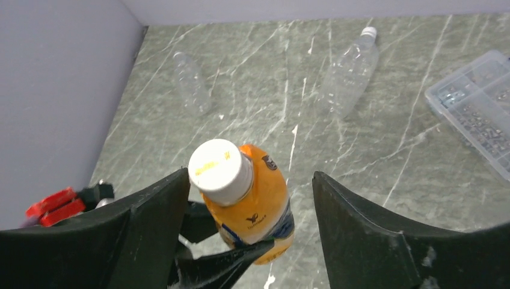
<question>Which way is the white cap at (220, 168) from the gripper, left or right?</question>
<answer>left</answer>
<question>Please report the distance between the lens and the bottle at (236, 177). [mm]</question>
<answer>132</answer>
<question>distance from camera to the white cap at (220, 168)? [mm]</question>
<answer>134</answer>
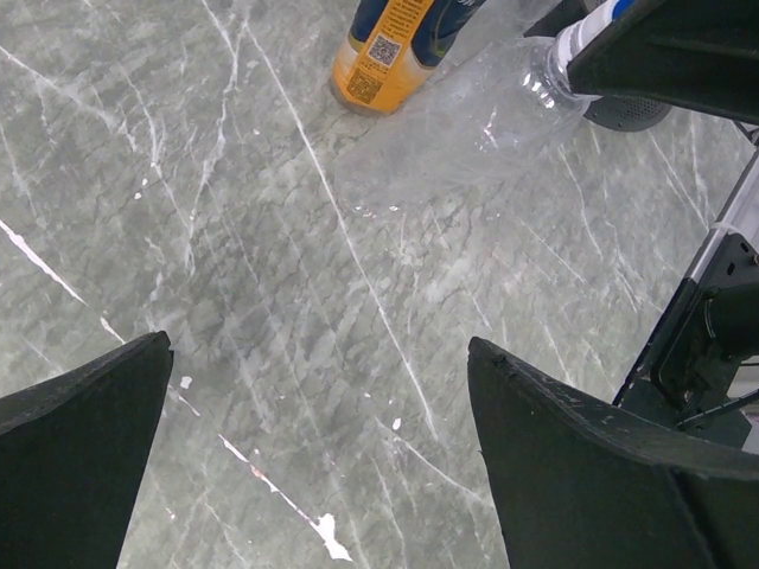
<question>Which way is the bottle at (404, 30) from the gripper, left or right?</question>
<answer>right</answer>
<question>Please report the distance between the lens and the bottle at (404, 30). [mm]</question>
<answer>308</answer>
